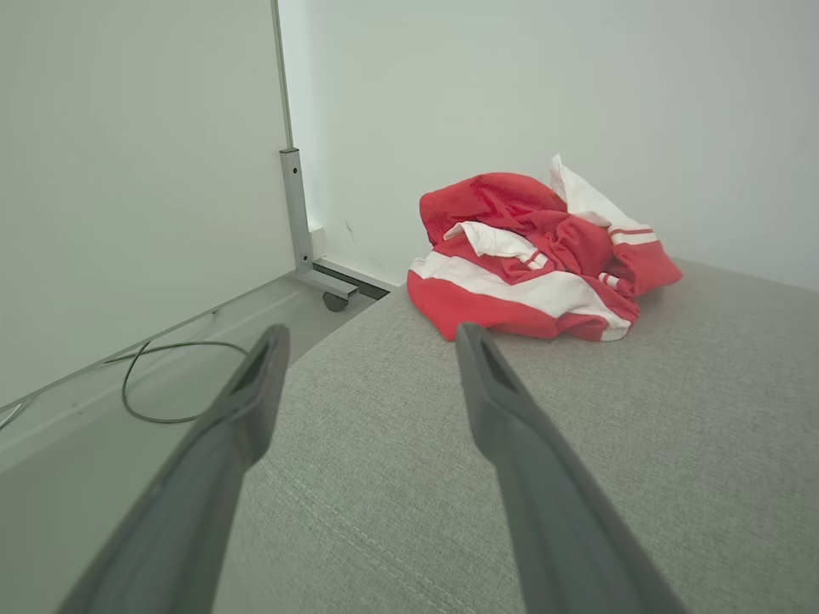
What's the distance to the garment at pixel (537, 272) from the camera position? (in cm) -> around 35.6 centimetres
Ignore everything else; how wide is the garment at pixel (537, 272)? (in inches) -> around 8.5 inches
